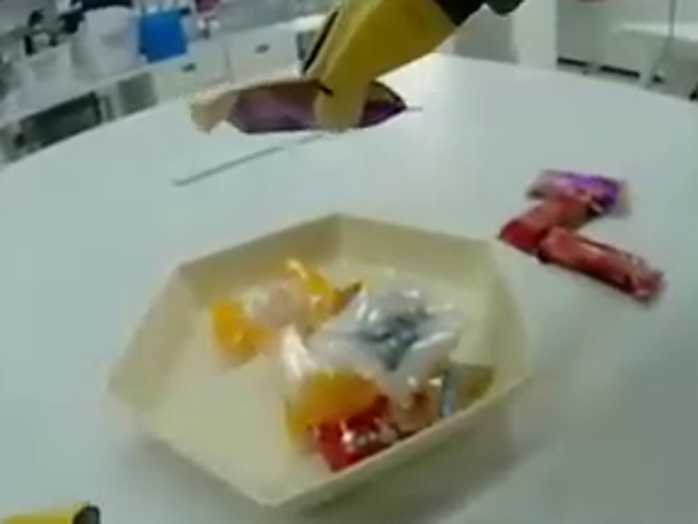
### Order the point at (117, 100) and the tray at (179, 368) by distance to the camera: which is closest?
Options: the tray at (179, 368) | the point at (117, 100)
the tray at (179, 368)

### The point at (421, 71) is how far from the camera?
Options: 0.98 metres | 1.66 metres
0.98 metres

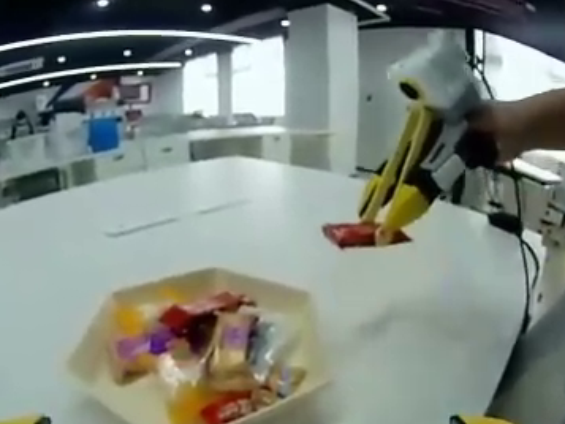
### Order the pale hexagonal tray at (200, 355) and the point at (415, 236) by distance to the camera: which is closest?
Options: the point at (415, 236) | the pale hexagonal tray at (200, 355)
the pale hexagonal tray at (200, 355)

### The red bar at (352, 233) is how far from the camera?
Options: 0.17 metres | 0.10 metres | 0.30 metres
0.30 metres

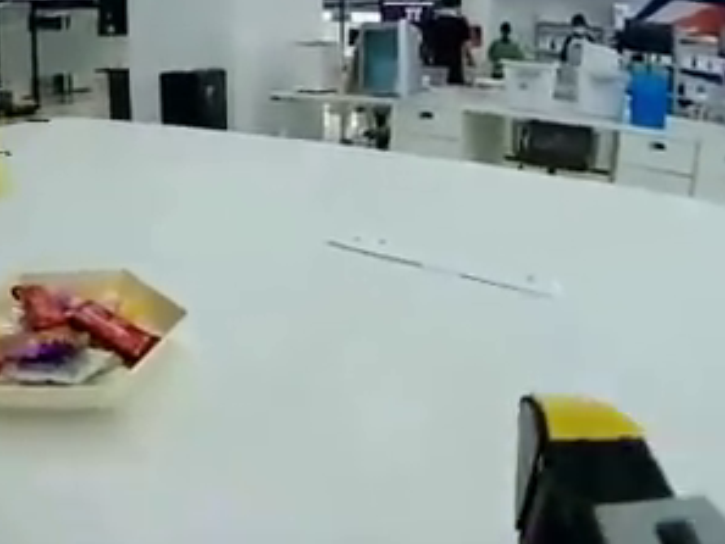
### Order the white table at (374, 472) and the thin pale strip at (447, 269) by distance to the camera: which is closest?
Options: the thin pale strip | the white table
the white table

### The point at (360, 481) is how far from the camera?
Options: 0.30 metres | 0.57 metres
0.30 metres

